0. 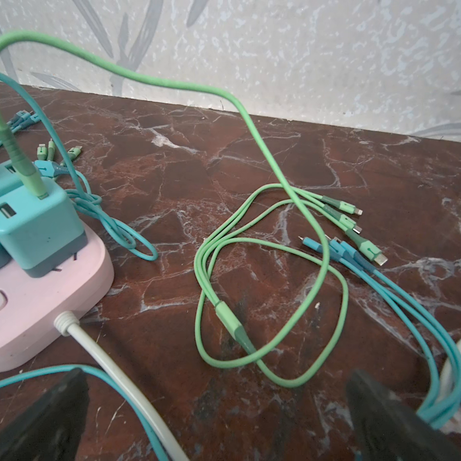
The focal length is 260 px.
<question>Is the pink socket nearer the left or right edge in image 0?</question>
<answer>Left</answer>
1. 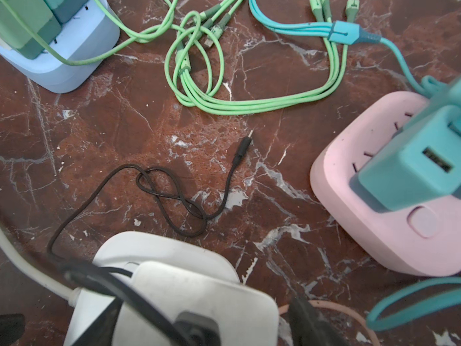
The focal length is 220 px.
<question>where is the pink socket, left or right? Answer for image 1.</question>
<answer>Right</answer>
